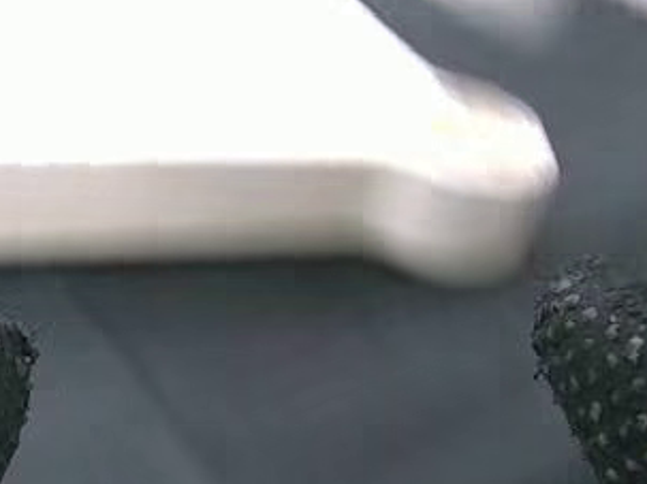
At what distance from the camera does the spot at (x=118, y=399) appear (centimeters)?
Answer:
23.2
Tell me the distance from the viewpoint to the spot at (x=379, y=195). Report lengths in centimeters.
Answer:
30.8
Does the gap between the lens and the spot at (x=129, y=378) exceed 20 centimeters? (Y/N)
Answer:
Y.
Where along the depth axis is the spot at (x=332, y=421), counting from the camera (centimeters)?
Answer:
23.9
